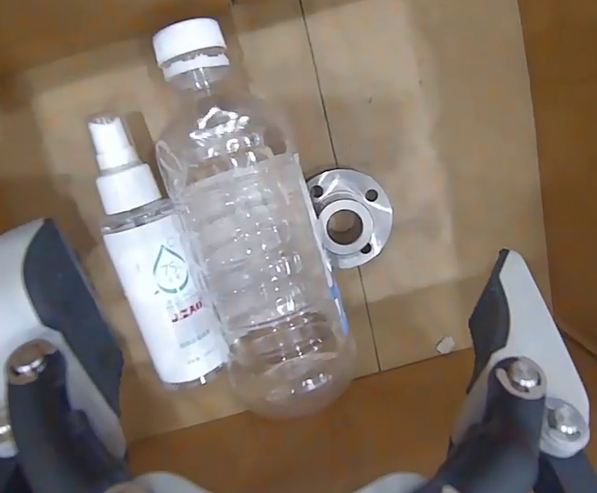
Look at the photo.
- camera-to-spot at pixel (70, 397) distance: 78 mm
- camera-to-spot at pixel (558, 44) distance: 201 mm
- camera-to-spot at pixel (252, 446) distance: 224 mm
- camera-to-spot at pixel (368, 111) distance: 226 mm
- camera-to-spot at pixel (185, 49) distance: 175 mm
- camera-to-spot at pixel (193, 299) distance: 203 mm
